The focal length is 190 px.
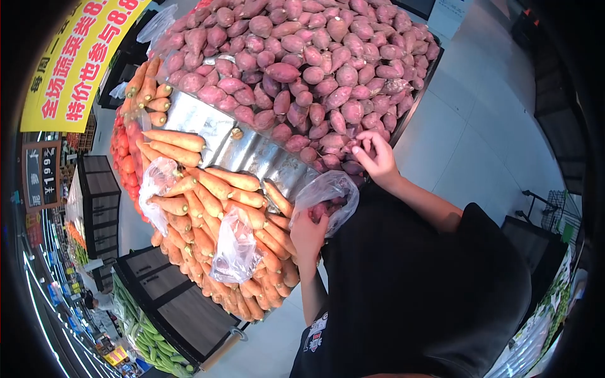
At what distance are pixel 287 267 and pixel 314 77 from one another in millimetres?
587

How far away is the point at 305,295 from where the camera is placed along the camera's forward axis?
0.461m

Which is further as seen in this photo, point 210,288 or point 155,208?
point 210,288

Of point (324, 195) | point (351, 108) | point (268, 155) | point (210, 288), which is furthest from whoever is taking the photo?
point (210, 288)

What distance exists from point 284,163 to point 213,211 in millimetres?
266

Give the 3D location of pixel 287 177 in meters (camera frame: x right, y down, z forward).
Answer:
(-0.046, -0.064, 0.614)

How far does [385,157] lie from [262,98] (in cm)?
33.8

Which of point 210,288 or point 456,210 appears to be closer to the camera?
point 456,210

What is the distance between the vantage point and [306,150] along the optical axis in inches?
20.71

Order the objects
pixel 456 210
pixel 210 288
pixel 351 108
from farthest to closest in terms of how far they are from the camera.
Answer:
pixel 210 288
pixel 351 108
pixel 456 210

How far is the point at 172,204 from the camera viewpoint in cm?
45.9

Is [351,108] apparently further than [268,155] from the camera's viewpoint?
No

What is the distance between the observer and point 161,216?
0.459m

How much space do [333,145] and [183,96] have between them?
470 millimetres

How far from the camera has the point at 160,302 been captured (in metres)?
1.353

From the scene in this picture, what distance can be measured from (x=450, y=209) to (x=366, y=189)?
0.863ft

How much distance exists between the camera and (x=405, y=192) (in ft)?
1.256

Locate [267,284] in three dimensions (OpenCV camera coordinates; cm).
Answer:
(-12.8, 32.1, 66.1)

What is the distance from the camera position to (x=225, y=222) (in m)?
0.457

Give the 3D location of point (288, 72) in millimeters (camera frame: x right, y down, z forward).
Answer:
(-30, -283, 374)

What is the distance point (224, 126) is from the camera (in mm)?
502

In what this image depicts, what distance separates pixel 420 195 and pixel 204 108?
0.605 m

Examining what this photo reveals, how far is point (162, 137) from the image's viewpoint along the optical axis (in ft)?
1.431
